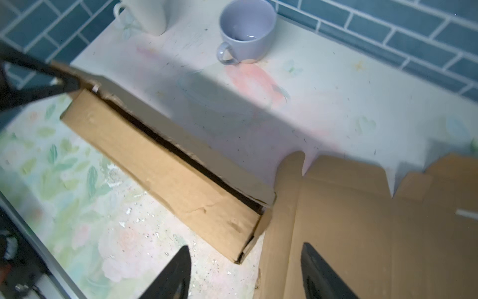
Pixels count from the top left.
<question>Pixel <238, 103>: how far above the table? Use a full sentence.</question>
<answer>Measured up from the table, pixel <238, 103> is at 0 mm.</answer>
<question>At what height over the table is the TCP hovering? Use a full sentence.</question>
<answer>The fingertips are 229 mm off the table.</answer>
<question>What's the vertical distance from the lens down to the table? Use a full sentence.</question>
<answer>The lens's height over the table is 333 mm.</answer>
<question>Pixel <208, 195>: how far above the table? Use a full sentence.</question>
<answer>Relative to the table, the height of pixel <208, 195> is 169 mm.</answer>
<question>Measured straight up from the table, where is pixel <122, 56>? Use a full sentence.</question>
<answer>Relative to the table, the height of pixel <122, 56> is 0 mm.</answer>
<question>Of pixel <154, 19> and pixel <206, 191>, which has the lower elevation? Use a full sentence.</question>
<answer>The one that's lower is pixel <154, 19>.</answer>
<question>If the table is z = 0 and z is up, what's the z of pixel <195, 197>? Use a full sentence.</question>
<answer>Measured up from the table, pixel <195, 197> is at 167 mm.</answer>
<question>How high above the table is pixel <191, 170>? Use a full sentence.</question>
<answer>Relative to the table, the height of pixel <191, 170> is 170 mm.</answer>
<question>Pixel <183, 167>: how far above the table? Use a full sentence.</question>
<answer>Measured up from the table, pixel <183, 167> is at 170 mm.</answer>
